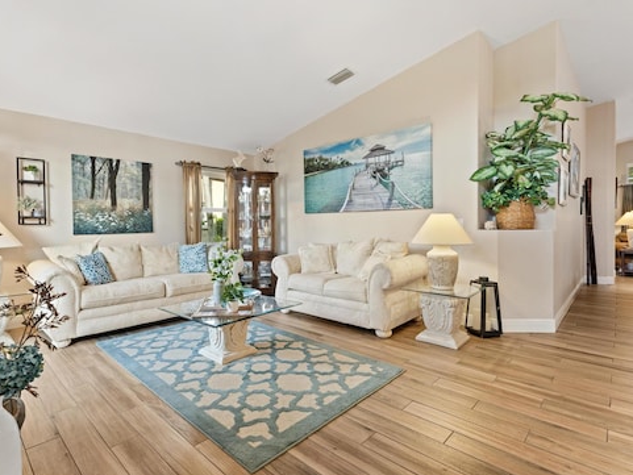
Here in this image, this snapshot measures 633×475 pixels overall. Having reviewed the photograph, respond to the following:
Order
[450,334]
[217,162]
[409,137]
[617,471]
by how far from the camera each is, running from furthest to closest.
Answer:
[217,162] → [409,137] → [450,334] → [617,471]

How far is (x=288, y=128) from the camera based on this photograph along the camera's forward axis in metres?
5.53

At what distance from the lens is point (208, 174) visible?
5555 millimetres

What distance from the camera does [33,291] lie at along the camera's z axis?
4.37 ft

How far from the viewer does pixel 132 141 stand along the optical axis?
15.2 ft

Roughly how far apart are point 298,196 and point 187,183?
1.74 metres

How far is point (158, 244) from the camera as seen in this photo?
497cm

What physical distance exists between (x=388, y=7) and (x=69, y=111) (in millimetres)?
3687

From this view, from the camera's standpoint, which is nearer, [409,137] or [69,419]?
[69,419]

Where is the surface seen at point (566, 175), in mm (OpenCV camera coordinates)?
(2963, -753, 4515)

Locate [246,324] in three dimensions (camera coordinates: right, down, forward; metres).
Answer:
(-0.64, 0.77, 3.13)

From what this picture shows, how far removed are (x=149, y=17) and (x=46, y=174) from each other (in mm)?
2387

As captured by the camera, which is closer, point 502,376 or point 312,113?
point 502,376

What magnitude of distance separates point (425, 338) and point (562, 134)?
9.09 ft

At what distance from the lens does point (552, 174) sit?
3885 mm

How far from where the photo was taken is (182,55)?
3358mm

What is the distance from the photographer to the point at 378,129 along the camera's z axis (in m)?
4.75

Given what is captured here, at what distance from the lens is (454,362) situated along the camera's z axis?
3055mm

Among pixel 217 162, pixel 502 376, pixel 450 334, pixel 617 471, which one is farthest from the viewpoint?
pixel 217 162

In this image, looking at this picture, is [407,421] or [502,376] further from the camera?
[502,376]

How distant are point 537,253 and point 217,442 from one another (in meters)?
3.51

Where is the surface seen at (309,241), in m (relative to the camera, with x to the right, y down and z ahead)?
(-0.14, 0.05, 5.59)

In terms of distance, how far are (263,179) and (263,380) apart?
368cm
